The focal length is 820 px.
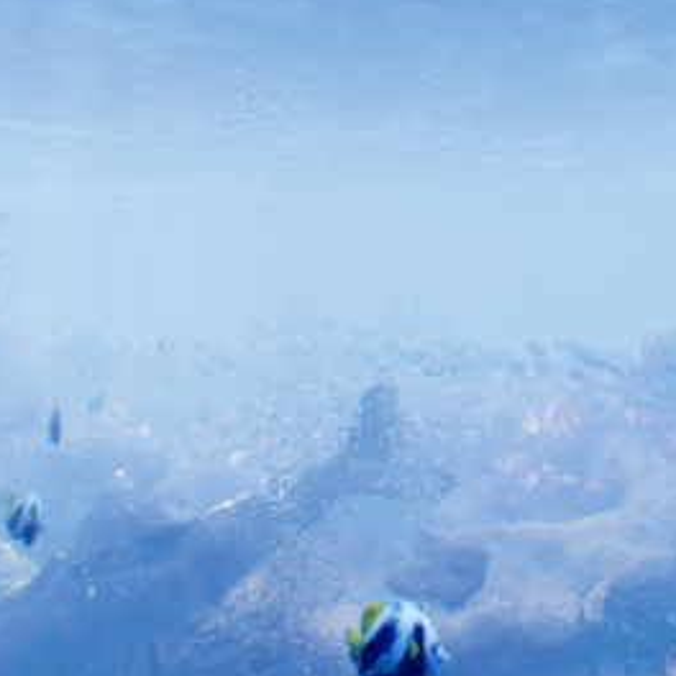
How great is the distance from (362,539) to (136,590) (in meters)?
12.0

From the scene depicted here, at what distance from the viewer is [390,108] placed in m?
32.6

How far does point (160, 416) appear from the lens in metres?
35.9

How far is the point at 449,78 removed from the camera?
90.2 feet

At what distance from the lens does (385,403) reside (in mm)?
17304

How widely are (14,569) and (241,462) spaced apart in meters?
12.1

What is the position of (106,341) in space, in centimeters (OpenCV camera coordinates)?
(-1085, -1, 4280)

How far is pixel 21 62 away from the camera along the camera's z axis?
27.1m

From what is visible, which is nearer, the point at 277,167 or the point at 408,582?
the point at 408,582

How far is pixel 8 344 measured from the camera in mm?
38305

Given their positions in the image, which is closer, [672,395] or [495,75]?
[672,395]

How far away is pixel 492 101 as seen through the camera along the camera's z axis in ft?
101

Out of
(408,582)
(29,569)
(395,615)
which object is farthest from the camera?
(29,569)

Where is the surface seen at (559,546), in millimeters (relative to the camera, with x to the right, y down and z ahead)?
(4230, 3892, 15239)

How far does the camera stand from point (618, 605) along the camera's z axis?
1236 centimetres

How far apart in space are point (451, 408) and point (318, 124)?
14191 millimetres

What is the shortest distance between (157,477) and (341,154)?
80.9 ft

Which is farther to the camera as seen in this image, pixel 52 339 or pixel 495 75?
pixel 52 339

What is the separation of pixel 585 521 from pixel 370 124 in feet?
78.5

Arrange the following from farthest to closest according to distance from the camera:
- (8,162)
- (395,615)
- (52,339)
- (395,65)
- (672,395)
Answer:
(8,162) → (52,339) → (395,65) → (672,395) → (395,615)

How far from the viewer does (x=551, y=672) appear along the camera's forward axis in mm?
11750

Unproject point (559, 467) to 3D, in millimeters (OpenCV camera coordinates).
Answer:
(6335, 3613, 22703)

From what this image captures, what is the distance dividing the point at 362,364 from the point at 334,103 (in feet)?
47.5
